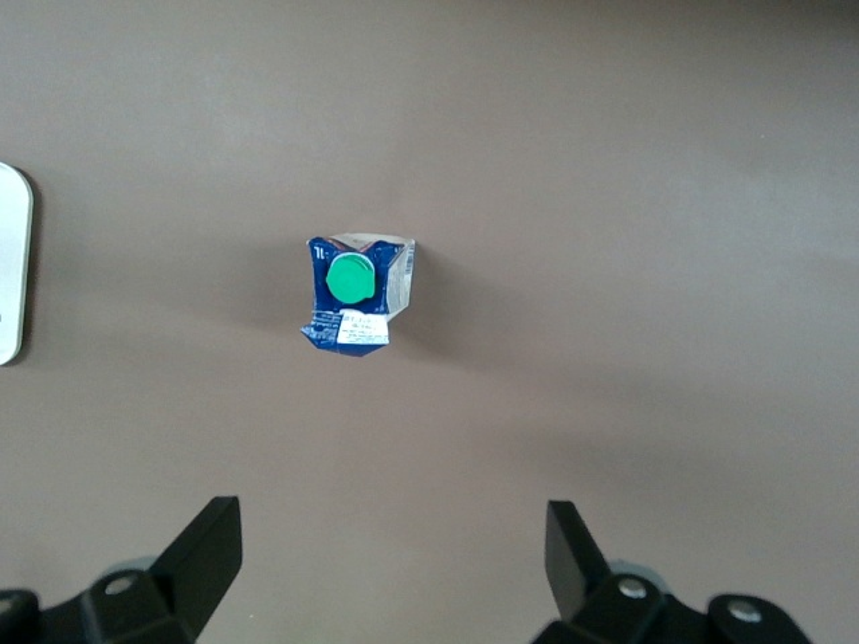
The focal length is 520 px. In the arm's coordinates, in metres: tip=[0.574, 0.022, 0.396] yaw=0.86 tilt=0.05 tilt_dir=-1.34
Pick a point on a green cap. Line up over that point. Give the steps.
Green cap: at (350, 278)
Spot straight below the gripper: (430, 322)
Error right in the picture ≈ -0.047 m
Error up in the picture ≈ 0.061 m
Picture right, in the arm's axes = (cos(yaw), sin(yaw)) = (cos(0.86), sin(0.86)) = (0.652, 0.758)
Picture up, in the arm's axes = (-sin(yaw), cos(yaw)) = (-0.758, 0.652)
Move = error right · picture right + error up · picture up = -0.047 · (0.652, 0.758) + 0.061 · (-0.758, 0.652) = (-0.077, 0.004) m
Target = tip + move = (0.574, 0.022) + (-0.077, 0.004) = (0.497, 0.026) m
Distance to move = √((-0.077)² + 0.004²) = 0.077 m
Lined up to begin with (within 0.02 m)? 0.077 ≥ 0.02, so no
